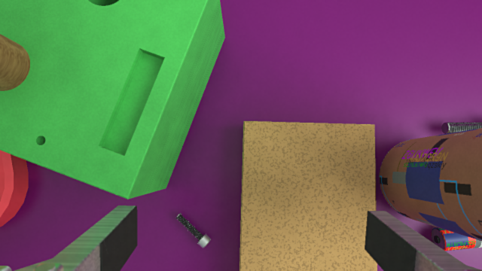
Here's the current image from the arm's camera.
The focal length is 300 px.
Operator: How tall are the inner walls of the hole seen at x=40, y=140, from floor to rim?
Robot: 0.5 centimeters
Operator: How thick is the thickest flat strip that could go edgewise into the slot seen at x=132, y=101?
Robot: 1.3 centimeters
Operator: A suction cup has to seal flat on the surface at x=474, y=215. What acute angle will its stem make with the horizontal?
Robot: 0 degrees
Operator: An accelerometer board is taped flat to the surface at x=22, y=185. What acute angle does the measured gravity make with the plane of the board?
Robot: 0 degrees
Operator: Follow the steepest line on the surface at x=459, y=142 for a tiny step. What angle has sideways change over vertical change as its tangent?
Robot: 0 degrees
